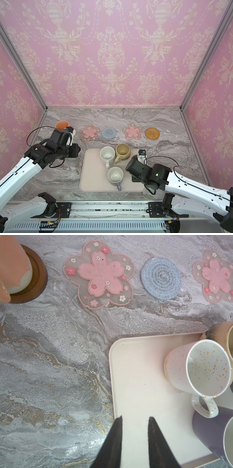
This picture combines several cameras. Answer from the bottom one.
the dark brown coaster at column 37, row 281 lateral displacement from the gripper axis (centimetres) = left: 18.6
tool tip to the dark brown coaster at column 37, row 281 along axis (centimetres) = 22.0
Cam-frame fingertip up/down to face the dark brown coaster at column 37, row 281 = up
